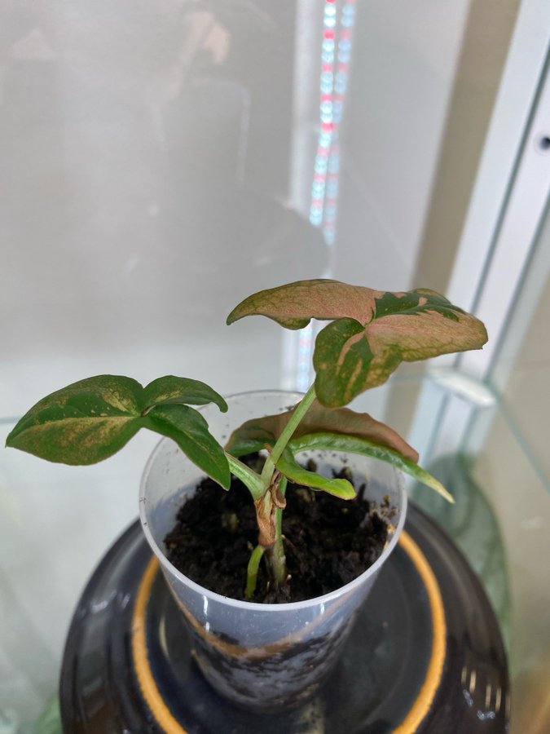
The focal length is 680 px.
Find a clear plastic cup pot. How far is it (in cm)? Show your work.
Location: (249, 628)
Edge pixels: (227, 400), (286, 704)
Span in the image = √((286 - 227)² + (704 - 400)²) = 310 px
Physical span ≈ 9.4 cm
Depth = focal length · physical span / span in the image = 680 · 9.4 / 310 = 20.6 cm
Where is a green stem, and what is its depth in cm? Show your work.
Location: (278, 544)
Edge pixels: (277, 585), (281, 477)
Span in the image = √((281 - 277)² + (585 - 477)²) = 108 px
Physical span ≈ 3.2 cm
Depth = focal length · physical span / span in the image = 680 · 3.2 / 108 = 20.1 cm
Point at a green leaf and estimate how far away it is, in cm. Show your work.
Location: (367, 331)
Edge pixels: (227, 319), (486, 338)
Span in the image = √((486 - 227)² + (338 - 319)²) = 260 px
Physical span ≈ 6.3 cm
Depth = focal length · physical span / span in the image = 680 · 6.3 / 260 = 16.5 cm
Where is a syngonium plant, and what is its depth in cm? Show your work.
Location: (283, 436)
Edge pixels: (6, 443), (486, 338)
Span in the image = √((486 - 6)² + (443 - 338)²) = 491 px
Physical span ≈ 12.2 cm
Depth = focal length · physical span / span in the image = 680 · 12.2 / 491 = 16.9 cm
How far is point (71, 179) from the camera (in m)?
0.277
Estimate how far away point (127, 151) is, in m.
0.276
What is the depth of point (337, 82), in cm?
28.1
